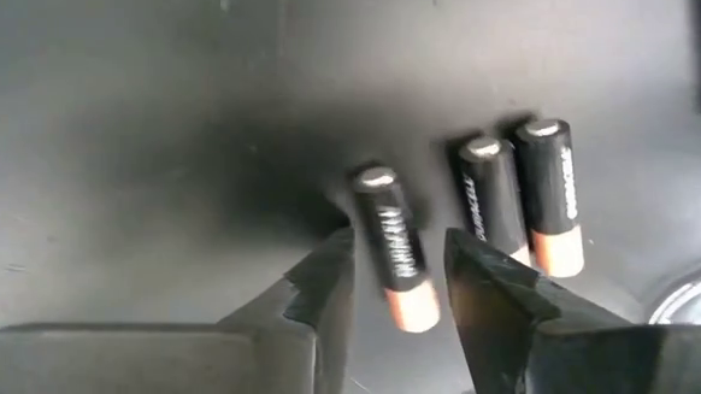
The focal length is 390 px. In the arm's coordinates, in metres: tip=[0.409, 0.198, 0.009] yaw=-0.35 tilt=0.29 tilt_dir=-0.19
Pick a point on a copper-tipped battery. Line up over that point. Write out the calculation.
Copper-tipped battery: pixel (394, 237)
Going straight down, the gripper lands at: (398, 244)
Error right in the image ≈ -0.002 m
Error up in the image ≈ 0.003 m
Image right, in the arm's axes = (cos(yaw), sin(yaw)) = (cos(-0.35), sin(-0.35)) = (0.939, -0.343)
Image up, in the arm's axes = (-sin(yaw), cos(yaw)) = (0.343, 0.939)
Move = error right · image right + error up · image up = -0.002 · (0.939, -0.343) + 0.003 · (0.343, 0.939) = (-0.001, 0.004) m
New position = tip + move = (0.409, 0.198) + (-0.001, 0.004) = (0.408, 0.202) m
Length of the move = √((-0.001)² + 0.004²) = 0.004 m
Already lined up (within 0.02 m)? 0.004 < 0.02, so yes
